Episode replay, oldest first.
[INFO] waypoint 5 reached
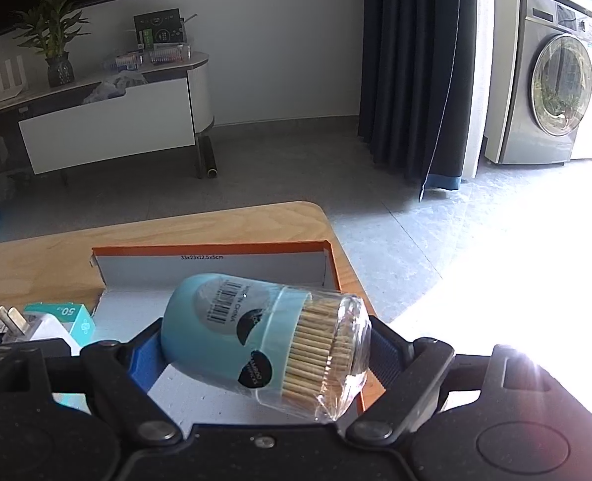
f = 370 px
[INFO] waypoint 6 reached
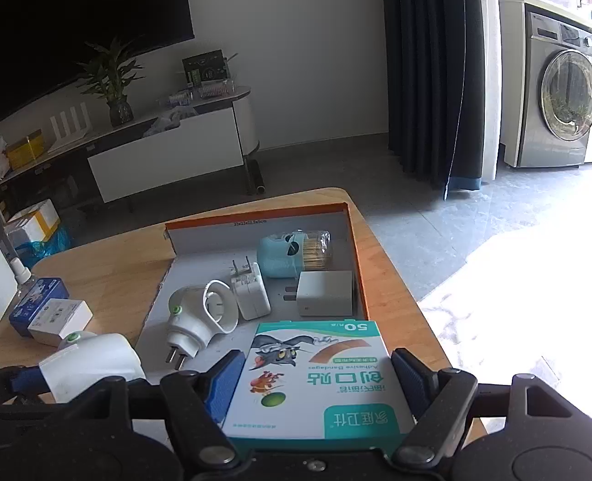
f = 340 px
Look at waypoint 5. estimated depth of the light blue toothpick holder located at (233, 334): 105 mm.
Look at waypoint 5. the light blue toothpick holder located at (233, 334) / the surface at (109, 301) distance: 270 mm.
